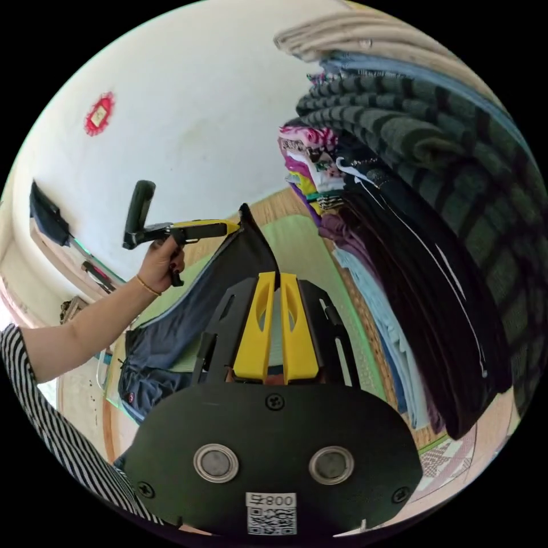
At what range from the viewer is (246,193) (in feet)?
2.458

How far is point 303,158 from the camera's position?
34.7cm

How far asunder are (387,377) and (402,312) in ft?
0.428

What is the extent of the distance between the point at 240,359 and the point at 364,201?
0.263 metres

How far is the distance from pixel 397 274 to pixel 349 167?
170mm

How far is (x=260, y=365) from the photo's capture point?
2.42 inches

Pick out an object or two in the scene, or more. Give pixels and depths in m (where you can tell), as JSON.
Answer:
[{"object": "waist", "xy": [145, 382]}, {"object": "green mat", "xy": [297, 240], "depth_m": 0.490}, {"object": "pants", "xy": [228, 274]}]

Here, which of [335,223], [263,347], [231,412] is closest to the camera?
[231,412]

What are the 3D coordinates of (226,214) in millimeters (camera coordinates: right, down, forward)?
(-271, -364, 827)

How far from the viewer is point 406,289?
167 millimetres

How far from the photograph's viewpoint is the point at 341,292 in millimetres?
335

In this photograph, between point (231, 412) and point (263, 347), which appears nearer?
point (231, 412)

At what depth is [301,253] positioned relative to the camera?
1.486ft

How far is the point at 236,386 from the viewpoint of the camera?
4.8cm

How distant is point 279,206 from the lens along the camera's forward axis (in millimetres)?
665

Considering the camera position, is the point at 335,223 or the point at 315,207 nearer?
the point at 335,223

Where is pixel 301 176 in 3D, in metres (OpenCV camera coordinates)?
(0.068, -0.278, 0.376)

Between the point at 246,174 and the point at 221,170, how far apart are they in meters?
0.123
